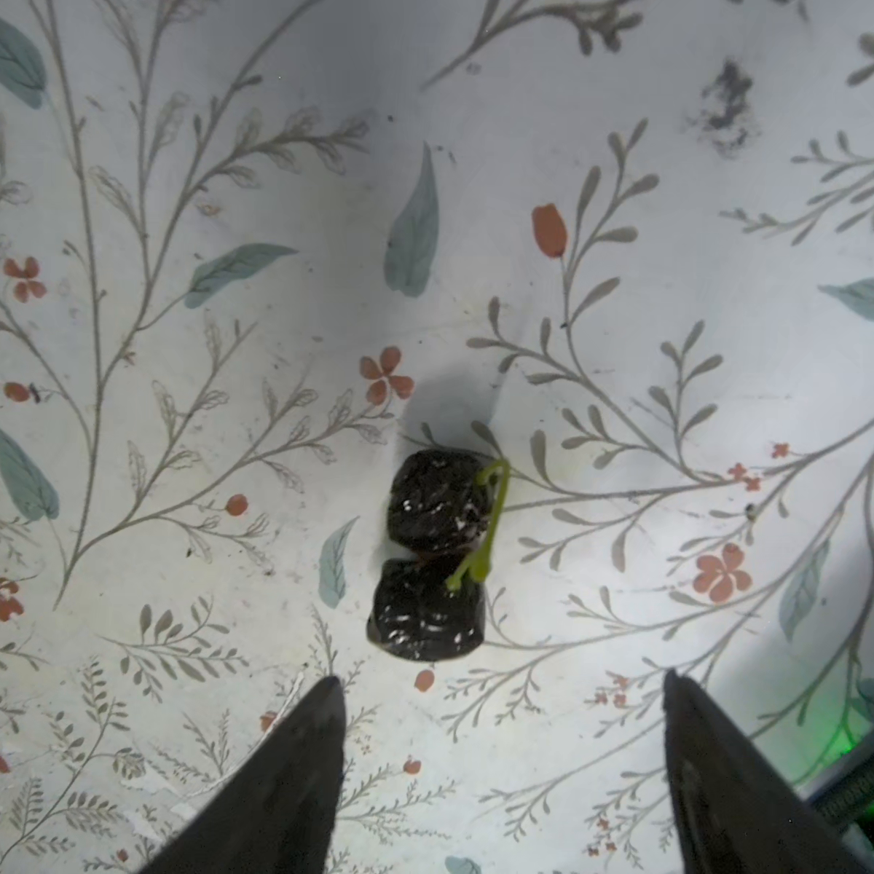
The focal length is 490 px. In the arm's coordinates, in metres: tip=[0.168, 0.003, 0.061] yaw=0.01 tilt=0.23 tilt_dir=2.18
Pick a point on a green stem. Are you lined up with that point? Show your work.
Green stem: pixel (483, 563)
Spot straight below the gripper: (525, 562)
Error right in the image ≈ -0.011 m
Error up in the image ≈ 0.005 m
Image right, in the arm's axes = (cos(yaw), sin(yaw)) = (cos(0.01), sin(0.01)) = (1.000, 0.010)
Image up, in the arm's axes = (-sin(yaw), cos(yaw)) = (-0.010, 1.000)
Move = error right × image right + error up × image up = -0.011 × (1.000, 0.010) + 0.005 × (-0.010, 1.000) = (-0.011, 0.005) m
Goal = tip + move = (0.168, 0.003) + (-0.011, 0.005) = (0.157, 0.008) m
Distance to move = √((-0.011)² + 0.005²) = 0.012 m
Lined up (within 0.02 m)? 0.012 < 0.02, so yes
